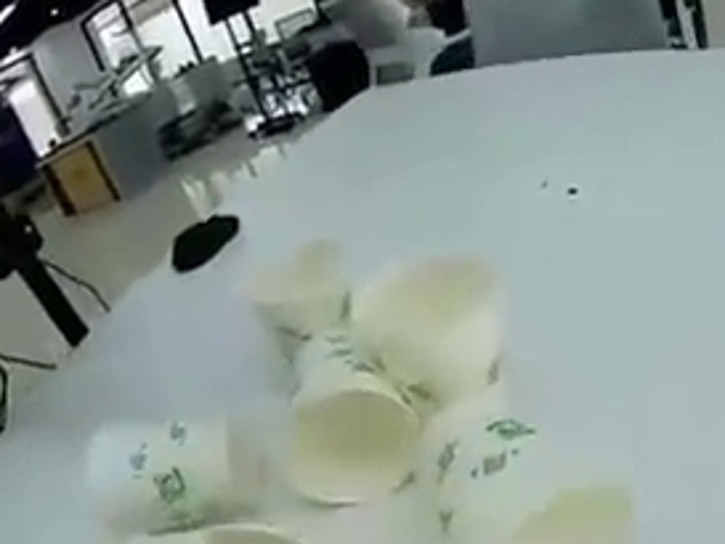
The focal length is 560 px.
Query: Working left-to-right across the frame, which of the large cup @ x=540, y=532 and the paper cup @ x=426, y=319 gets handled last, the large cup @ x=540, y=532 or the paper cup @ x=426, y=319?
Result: the large cup
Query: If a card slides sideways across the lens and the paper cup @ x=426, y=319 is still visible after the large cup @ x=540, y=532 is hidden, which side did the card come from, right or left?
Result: right
